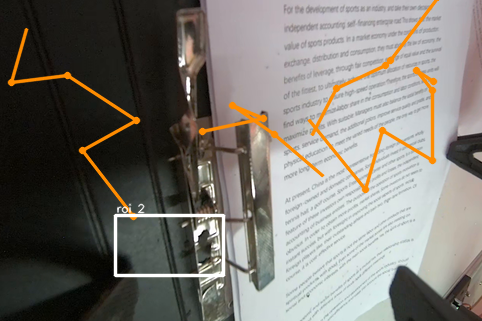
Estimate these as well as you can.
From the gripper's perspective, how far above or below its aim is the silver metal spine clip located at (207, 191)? Shift 1.0 in up to line up.
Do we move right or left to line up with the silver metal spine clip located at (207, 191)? Left, I think.
